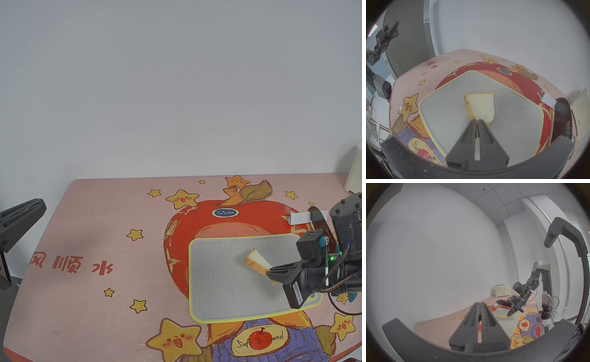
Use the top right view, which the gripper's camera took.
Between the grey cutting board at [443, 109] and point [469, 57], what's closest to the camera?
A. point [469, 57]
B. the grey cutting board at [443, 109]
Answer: B.
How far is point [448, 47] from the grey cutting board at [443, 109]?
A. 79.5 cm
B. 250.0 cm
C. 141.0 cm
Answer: A.
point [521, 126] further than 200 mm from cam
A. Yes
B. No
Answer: B.
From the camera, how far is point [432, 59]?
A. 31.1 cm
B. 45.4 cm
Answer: A.
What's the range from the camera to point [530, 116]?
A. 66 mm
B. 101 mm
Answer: B.
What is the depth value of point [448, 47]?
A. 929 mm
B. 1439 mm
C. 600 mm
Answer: C.
